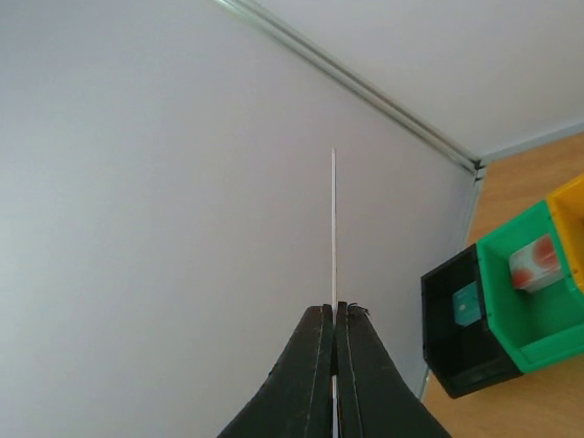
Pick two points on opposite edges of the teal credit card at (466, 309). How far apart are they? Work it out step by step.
Real size ≈ 5.8 cm
Edge pixels: (462, 288), (469, 324)
Apparent size = √((469 − 462)² + (324 − 288)²) = 37 px
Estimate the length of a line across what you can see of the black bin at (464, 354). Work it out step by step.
Real size ≈ 18.3 cm
Edge pixels: (437, 268), (480, 388)
Apparent size = √((480 − 437)² + (388 − 268)²) = 127 px
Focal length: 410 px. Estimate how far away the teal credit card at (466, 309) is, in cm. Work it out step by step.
Distance from the camera = focal length × real size / apparent size = 410 × 5.8 / 37 = 64.3 cm
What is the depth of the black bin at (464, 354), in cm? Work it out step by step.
Distance from the camera = focal length × real size / apparent size = 410 × 18.3 / 127 = 59.1 cm
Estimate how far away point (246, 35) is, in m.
0.72
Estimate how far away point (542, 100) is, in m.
0.66
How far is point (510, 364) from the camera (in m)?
0.50
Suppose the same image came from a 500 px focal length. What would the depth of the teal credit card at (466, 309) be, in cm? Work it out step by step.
Distance from the camera = focal length × real size / apparent size = 500 × 5.8 / 37 = 78.4 cm
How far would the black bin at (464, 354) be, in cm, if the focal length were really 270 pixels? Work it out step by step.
Distance from the camera = focal length × real size / apparent size = 270 × 18.3 / 127 = 38.9 cm
